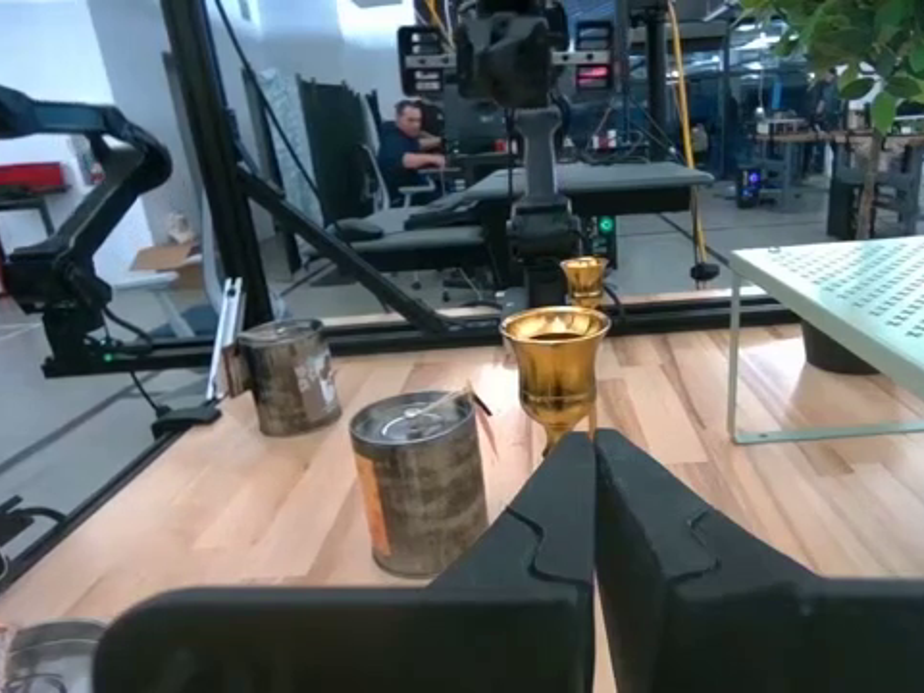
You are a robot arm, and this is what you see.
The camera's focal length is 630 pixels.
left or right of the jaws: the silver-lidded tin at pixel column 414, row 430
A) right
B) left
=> B
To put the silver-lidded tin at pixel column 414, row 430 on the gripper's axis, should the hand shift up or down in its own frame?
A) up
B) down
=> B
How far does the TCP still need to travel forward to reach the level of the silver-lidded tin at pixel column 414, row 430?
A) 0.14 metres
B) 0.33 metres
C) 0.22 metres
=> C
